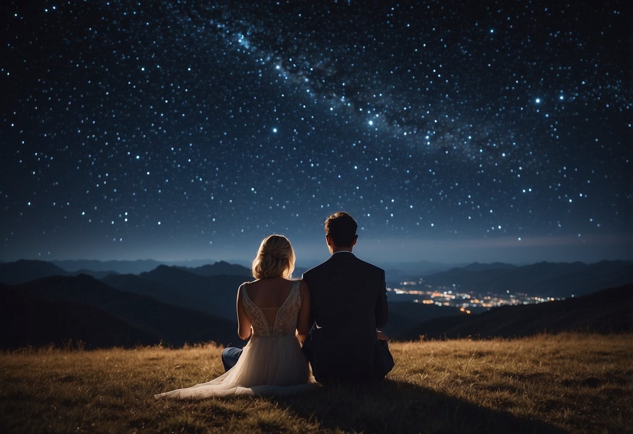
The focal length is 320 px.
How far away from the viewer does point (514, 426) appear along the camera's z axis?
324 cm

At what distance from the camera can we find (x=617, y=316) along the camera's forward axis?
2816cm

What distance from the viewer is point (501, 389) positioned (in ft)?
14.6

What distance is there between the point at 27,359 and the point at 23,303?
66.4 meters

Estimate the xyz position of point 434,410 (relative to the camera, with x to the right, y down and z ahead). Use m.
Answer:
(1.31, 2.14, 3.57)

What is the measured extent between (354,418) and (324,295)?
1.36 m

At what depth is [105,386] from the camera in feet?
14.8

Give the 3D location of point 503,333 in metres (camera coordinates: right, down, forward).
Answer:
(23.76, 14.72, 40.91)

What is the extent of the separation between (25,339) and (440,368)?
66598 millimetres

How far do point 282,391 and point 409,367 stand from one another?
2.77 metres

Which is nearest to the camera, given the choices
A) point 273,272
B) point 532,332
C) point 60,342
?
point 273,272

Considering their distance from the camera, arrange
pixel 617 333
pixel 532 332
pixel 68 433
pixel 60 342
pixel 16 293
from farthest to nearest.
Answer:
pixel 16 293
pixel 60 342
pixel 532 332
pixel 617 333
pixel 68 433

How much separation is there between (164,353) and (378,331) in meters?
6.32

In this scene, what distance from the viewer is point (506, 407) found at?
3781mm

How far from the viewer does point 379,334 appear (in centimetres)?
456

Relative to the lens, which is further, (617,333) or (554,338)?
(617,333)

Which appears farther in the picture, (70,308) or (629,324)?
(70,308)

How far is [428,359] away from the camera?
259 inches

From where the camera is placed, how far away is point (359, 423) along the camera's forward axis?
10.5ft

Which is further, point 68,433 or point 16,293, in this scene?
point 16,293

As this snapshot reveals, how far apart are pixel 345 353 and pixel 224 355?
7.27ft

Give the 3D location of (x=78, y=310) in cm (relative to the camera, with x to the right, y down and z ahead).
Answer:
(-4318, 1687, 5841)

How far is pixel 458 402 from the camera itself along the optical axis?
12.3 ft
